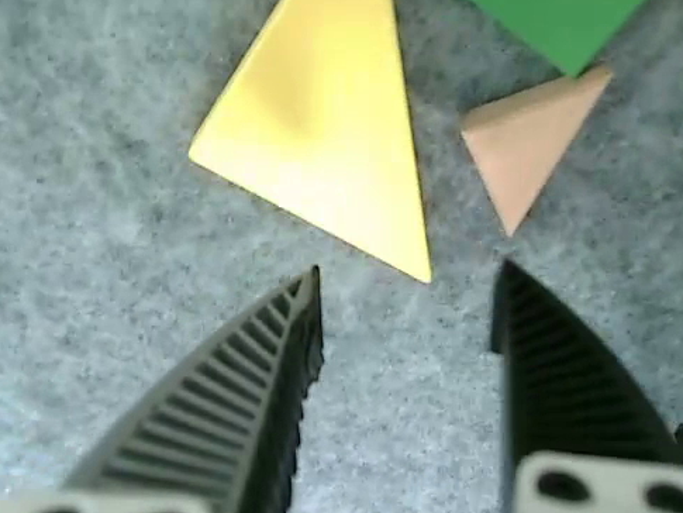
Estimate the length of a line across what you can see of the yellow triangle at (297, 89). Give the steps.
True span: about 4.1 cm
Opposite edges: (215, 101), (403, 74)
Apparent span = sqrt((403 - 215)^2 + (101 - 74)^2) = 190 px
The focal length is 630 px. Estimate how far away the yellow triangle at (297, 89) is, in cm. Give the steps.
Distance from the camera = focal length * true span / apparent span = 630 * 4.1 / 190 = 13.6 cm
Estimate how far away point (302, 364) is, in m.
0.11
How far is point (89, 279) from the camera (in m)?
0.16
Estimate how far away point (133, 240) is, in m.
0.16
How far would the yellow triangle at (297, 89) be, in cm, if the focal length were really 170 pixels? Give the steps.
Distance from the camera = focal length * true span / apparent span = 170 * 4.1 / 190 = 3.7 cm
